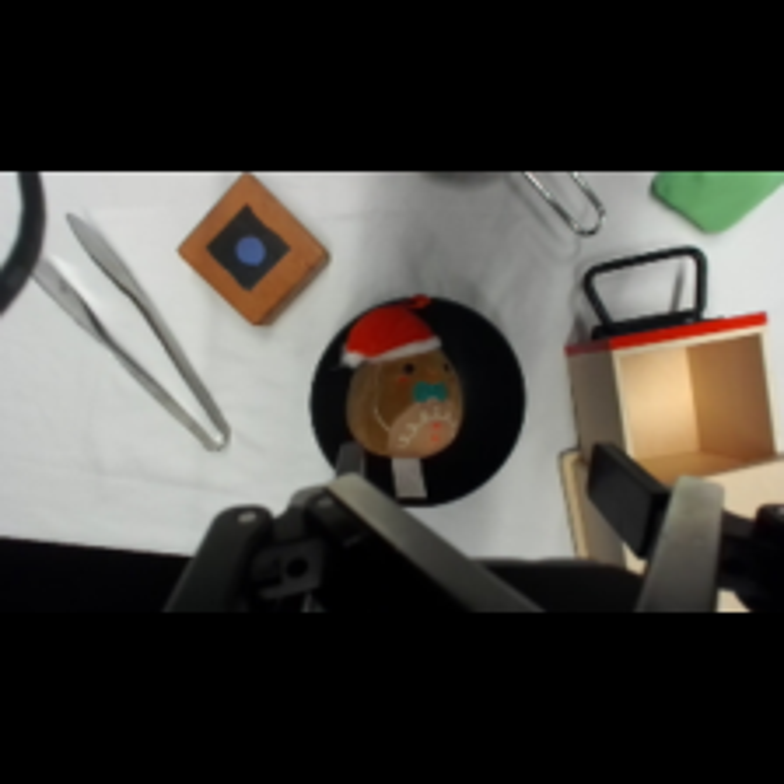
narrower than 0.06 meters, the small block at (250, 246)? Yes or no?
Answer: No
If I'm looking through this camera, how far away is the small block at (250, 246)? Give it in m.
Answer: Approximately 0.347 meters
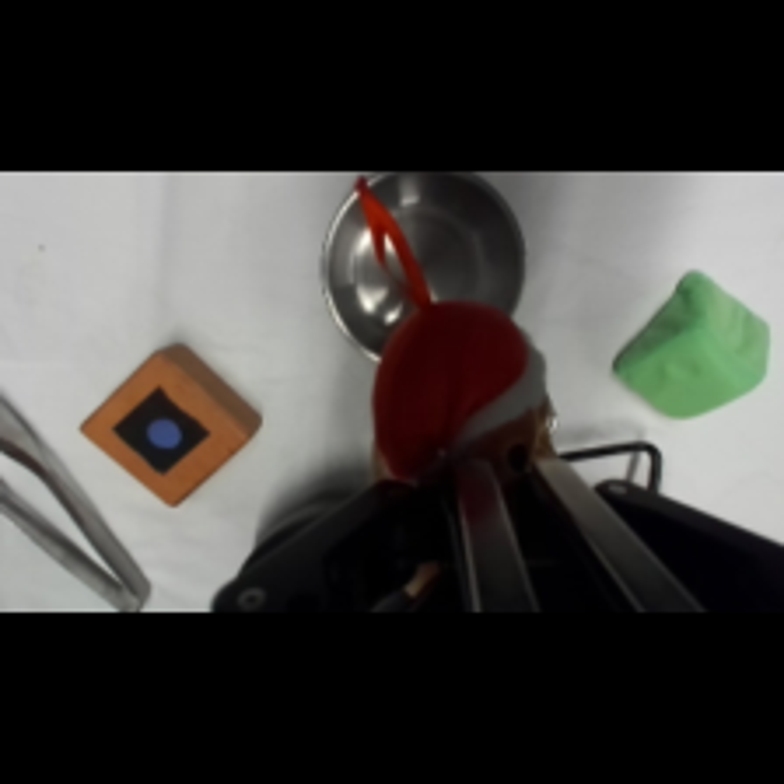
If I'm looking through this camera, how far away is the small block at (173, 421)? Give it in m.
Answer: Approximately 0.305 meters
